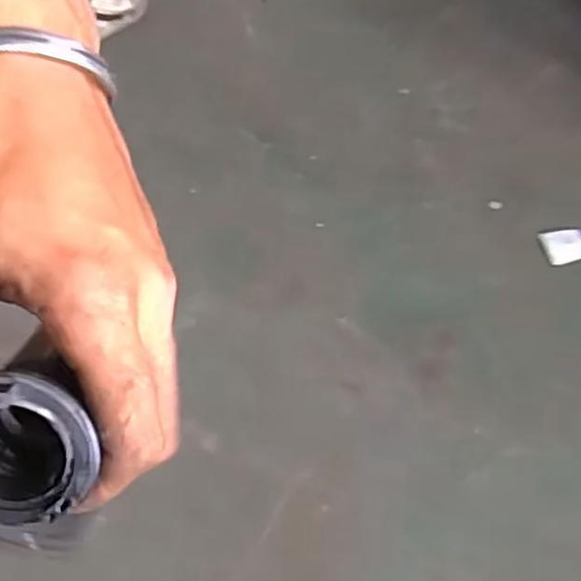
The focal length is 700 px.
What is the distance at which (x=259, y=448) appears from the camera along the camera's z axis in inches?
19.24

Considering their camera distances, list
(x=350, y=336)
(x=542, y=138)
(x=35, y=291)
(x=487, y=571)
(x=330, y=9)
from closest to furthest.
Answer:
(x=35, y=291) < (x=487, y=571) < (x=350, y=336) < (x=542, y=138) < (x=330, y=9)

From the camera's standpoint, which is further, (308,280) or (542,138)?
(542,138)

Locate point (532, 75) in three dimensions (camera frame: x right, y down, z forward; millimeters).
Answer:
(213, -189, 683)

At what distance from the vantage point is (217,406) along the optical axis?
500mm

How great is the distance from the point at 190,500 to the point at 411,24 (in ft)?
1.651

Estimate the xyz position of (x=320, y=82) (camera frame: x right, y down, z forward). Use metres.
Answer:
(0.025, -0.187, 0.669)

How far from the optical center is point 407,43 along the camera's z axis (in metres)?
0.705

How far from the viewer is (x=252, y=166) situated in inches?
24.03

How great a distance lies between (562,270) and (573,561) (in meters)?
0.227

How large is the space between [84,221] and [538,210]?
1.635 feet

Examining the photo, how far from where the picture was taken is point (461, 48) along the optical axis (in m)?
0.708

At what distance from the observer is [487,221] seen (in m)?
0.602

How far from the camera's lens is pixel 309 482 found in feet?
1.578

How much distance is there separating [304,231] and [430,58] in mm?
228

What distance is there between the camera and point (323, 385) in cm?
51.6

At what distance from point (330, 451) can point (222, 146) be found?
0.924ft

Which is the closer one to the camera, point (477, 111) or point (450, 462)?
point (450, 462)

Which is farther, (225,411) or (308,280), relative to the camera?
(308,280)

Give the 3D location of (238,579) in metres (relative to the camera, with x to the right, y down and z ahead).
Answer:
(-0.034, 0.192, 0.448)

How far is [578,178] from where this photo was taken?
624 millimetres

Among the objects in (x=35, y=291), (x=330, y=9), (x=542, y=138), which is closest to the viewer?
(x=35, y=291)

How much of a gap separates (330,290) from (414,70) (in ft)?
0.806
